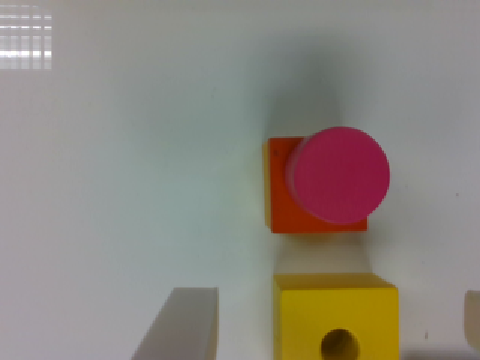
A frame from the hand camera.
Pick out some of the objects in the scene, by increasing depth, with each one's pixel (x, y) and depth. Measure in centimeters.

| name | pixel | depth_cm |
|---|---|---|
| pink cylinder | [341, 176] | 16.6 |
| yellow block with hole | [324, 315] | 19.3 |

